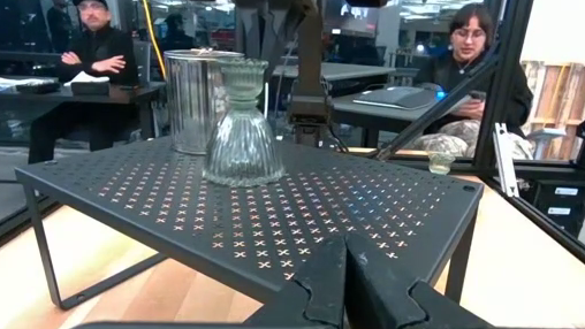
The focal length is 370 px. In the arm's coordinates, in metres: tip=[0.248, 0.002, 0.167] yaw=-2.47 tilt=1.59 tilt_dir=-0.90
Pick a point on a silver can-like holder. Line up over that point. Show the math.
Silver can-like holder: pixel (198, 98)
Spot straight below the gripper: below the image
Gap right in the image ~ -0.110 m
Gap up in the image ~ 0.252 m
Image right, in the arm's axes = (cos(yaw), sin(yaw)) = (cos(-2.47), sin(-2.47)) = (-0.783, -0.622)
Image up, in the arm's axes = (-sin(yaw), cos(yaw)) = (0.622, -0.783)
Move = gap right * image right + gap up * image up = -0.110 * (-0.783, -0.622) + 0.252 * (0.622, -0.783) = (0.243, -0.129) m
Target = tip + move = (0.248, 0.002) + (0.243, -0.129) = (0.491, -0.127) m
Distance to move = sqrt(0.243**2 + (-0.129)**2) = 0.275 m
Lined up to begin with (within 0.02 m)? 0.275 >= 0.02, so no
